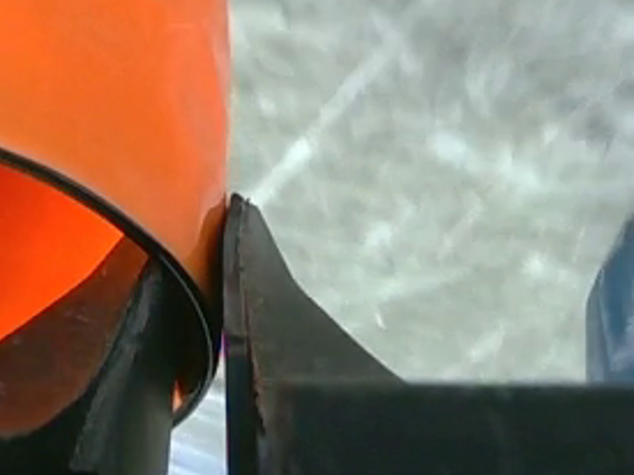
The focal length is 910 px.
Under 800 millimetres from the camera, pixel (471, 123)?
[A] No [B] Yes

[B] Yes

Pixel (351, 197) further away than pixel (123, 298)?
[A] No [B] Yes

[B] Yes

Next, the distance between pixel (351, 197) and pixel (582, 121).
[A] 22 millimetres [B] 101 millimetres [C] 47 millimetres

[B] 101 millimetres

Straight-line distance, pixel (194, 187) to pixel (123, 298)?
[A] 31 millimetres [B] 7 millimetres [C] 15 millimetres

[A] 31 millimetres

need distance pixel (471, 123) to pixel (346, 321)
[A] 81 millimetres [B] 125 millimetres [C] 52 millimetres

[B] 125 millimetres

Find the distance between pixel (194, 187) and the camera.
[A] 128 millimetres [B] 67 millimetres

[A] 128 millimetres

